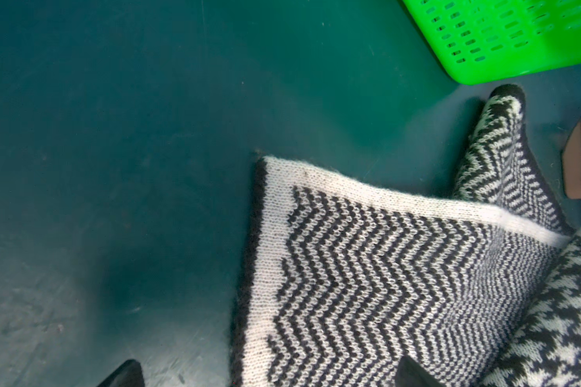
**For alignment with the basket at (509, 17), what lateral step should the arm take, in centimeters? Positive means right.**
+14.2

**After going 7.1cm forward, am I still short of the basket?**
Yes

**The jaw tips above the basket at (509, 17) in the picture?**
No

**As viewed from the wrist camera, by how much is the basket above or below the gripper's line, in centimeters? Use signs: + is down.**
-11.0

